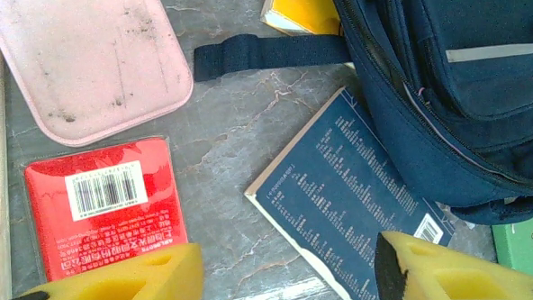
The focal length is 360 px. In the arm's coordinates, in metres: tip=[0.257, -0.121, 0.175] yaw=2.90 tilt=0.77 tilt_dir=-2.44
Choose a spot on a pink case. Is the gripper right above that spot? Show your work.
Pink case: pixel (91, 49)
Going straight down, the gripper lands at: (172, 205)
Offset right in the image ≈ -0.053 m
Offset up in the image ≈ 0.092 m
Image right, in the arm's axes = (cos(yaw), sin(yaw)) = (cos(2.90), sin(2.90)) = (-0.971, 0.239)
Image up, in the arm's axes = (-sin(yaw), cos(yaw)) = (-0.239, -0.971)
Move = offset right × image right + offset up × image up = -0.053 × (-0.971, 0.239) + 0.092 × (-0.239, -0.971) = (0.029, -0.102) m
Goal = tip + move = (0.257, -0.121) + (0.029, -0.102) = (0.286, -0.223) m
Distance to move = √(0.029² + (-0.102)²) = 0.106 m
Lined up (within 0.02 m)? 0.106 ≥ 0.02, so no
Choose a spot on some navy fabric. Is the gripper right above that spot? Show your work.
Navy fabric: pixel (243, 51)
Going straight down, the gripper lands at: (172, 205)
Offset right in the image ≈ 0.045 m
Offset up in the image ≈ 0.108 m
Image right, in the arm's axes = (cos(yaw), sin(yaw)) = (cos(2.90), sin(2.90)) = (-0.971, 0.239)
Image up, in the arm's axes = (-sin(yaw), cos(yaw)) = (-0.239, -0.971)
Move = offset right × image right + offset up × image up = 0.045 × (-0.971, 0.239) + 0.108 × (-0.239, -0.971) = (-0.070, -0.094) m
Goal = tip + move = (0.257, -0.121) + (-0.070, -0.094) = (0.187, -0.215) m
Distance to move = √((-0.070)² + (-0.094)²) = 0.117 m
Lined up (within 0.02 m)? 0.117 ≥ 0.02, so no
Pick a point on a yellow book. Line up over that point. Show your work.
Yellow book: pixel (299, 8)
Going straight down, the gripper lands at: (172, 205)
Offset right in the image ≈ 0.090 m
Offset up in the image ≈ 0.149 m
Image right, in the arm's axes = (cos(yaw), sin(yaw)) = (cos(2.90), sin(2.90)) = (-0.971, 0.239)
Image up, in the arm's axes = (-sin(yaw), cos(yaw)) = (-0.239, -0.971)
Move = offset right × image right + offset up × image up = 0.090 × (-0.971, 0.239) + 0.149 × (-0.239, -0.971) = (-0.123, -0.123) m
Goal = tip + move = (0.257, -0.121) + (-0.123, -0.123) = (0.134, -0.244) m
Distance to move = √((-0.123)² + (-0.123)²) = 0.174 m
Lined up already (within 0.02 m)? 0.174 ≥ 0.02, so no
